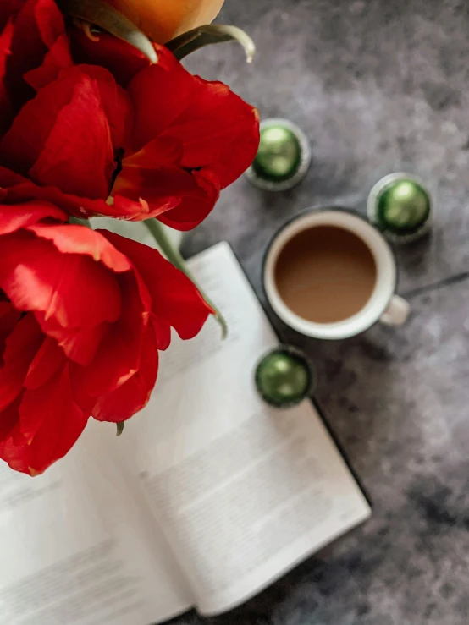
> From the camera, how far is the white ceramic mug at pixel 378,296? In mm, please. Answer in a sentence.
From the viewpoint of this photo, the white ceramic mug at pixel 378,296 is 588 mm away.
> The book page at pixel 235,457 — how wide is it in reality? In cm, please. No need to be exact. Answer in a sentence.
In reality, the book page at pixel 235,457 is 12 cm wide.
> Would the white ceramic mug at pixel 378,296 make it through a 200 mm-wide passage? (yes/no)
yes
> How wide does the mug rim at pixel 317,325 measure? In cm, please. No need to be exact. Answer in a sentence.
The width across the mug rim at pixel 317,325 works out to 8 cm.
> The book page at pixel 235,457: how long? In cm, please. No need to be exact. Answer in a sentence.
At full length, the book page at pixel 235,457 measures close to 21 cm.
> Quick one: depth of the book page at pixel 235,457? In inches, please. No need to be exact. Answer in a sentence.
The depth of the book page at pixel 235,457 is 24 in.
